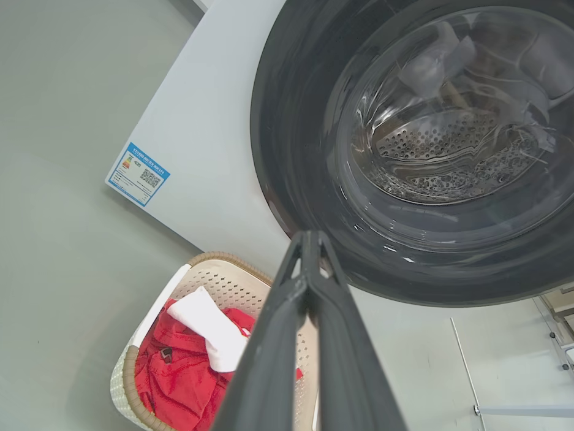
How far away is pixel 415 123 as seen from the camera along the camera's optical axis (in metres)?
0.376

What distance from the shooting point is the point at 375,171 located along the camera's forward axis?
0.418 m

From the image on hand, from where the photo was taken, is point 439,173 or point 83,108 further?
point 83,108

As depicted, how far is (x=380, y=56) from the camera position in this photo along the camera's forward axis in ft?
1.022

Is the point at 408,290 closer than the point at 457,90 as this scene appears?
No

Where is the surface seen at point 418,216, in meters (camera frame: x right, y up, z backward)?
(0.202, -0.001, -0.448)

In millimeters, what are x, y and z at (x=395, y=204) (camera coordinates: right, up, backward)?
(163, 17, -441)

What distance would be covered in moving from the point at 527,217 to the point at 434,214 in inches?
4.70

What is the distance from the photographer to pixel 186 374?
0.424 metres

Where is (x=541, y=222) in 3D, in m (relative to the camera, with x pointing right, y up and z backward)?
(0.338, -0.009, -0.371)

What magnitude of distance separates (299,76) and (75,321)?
17.89 inches

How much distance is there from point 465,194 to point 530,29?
21.3 cm

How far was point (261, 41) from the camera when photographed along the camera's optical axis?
1.077 feet

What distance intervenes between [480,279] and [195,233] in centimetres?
47.3

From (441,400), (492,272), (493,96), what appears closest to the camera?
(493,96)

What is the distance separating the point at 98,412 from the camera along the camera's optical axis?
1.308 ft

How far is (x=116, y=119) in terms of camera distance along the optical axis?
2.183ft

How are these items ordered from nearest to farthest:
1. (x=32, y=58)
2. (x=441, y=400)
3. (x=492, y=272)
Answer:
(x=492, y=272)
(x=32, y=58)
(x=441, y=400)

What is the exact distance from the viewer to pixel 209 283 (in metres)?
0.479

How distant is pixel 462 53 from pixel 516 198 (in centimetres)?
21.2

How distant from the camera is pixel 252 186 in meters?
0.444

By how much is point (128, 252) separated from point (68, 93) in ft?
1.151

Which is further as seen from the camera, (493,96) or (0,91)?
(0,91)
